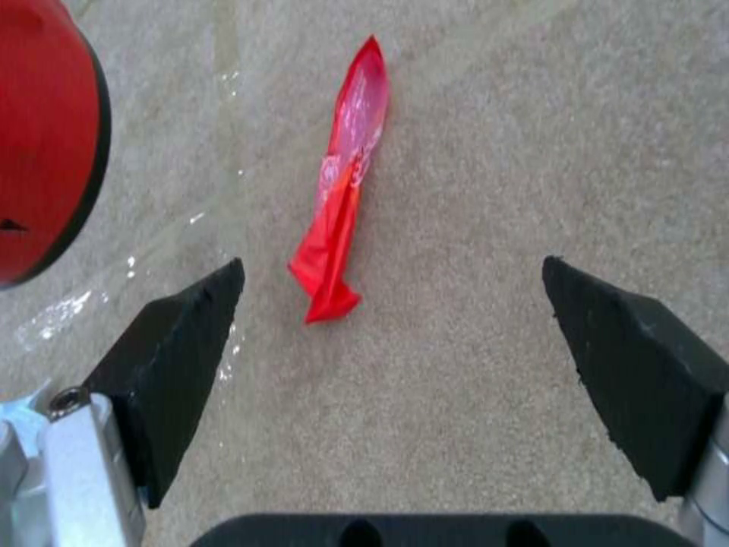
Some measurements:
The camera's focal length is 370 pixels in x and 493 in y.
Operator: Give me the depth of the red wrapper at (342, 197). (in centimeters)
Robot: 30.4 cm
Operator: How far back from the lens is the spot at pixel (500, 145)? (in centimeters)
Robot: 32.2 cm
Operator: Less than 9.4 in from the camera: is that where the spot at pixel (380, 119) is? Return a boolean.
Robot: false
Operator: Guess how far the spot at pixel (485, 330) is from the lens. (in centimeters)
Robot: 27.9 cm
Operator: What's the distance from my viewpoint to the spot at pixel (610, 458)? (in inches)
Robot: 8.9 in
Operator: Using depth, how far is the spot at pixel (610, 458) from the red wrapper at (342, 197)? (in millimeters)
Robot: 230 mm
